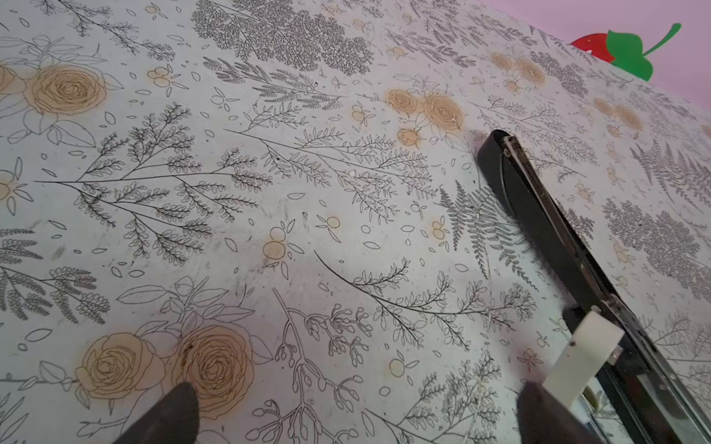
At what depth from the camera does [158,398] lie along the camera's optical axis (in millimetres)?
163

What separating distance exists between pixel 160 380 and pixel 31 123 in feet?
0.51

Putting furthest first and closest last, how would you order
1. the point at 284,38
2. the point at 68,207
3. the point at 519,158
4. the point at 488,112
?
the point at 488,112, the point at 284,38, the point at 519,158, the point at 68,207

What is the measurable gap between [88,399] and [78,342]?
24mm

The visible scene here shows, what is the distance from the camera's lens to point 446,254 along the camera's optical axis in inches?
9.78

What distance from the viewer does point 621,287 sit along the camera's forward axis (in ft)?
0.95

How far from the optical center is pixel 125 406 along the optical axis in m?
0.16

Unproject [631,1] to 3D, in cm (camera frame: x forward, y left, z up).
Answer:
(46.1, -38.0, 28.5)

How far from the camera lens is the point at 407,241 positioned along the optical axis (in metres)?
0.24

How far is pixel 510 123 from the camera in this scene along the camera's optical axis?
346 mm

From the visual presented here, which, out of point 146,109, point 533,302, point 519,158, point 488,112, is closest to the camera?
point 146,109

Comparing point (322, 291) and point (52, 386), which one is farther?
point (322, 291)

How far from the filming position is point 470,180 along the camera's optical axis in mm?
291

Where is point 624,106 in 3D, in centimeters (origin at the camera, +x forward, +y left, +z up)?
(44.5, -35.2, 14.1)

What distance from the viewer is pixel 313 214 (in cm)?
22.9

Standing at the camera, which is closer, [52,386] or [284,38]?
[52,386]

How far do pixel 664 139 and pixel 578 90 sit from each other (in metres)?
0.13

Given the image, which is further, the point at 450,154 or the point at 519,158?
the point at 450,154

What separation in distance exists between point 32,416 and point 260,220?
4.88 inches

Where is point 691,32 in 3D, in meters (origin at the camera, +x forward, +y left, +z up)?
(0.480, -0.481, 0.255)

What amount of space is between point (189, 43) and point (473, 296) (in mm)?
271

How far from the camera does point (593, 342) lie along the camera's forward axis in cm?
16.9

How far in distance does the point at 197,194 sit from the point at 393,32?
0.26m
